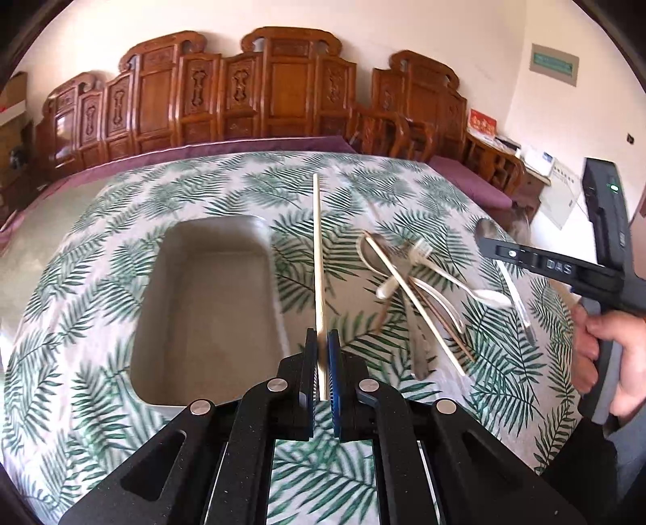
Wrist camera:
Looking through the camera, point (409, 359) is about 23 cm away.
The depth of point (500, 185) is 107 cm.
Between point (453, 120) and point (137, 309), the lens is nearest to point (137, 309).
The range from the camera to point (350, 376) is 9 cm.
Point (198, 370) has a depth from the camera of 19 cm.
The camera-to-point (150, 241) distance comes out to 30 cm.
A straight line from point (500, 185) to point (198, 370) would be 154 cm long.
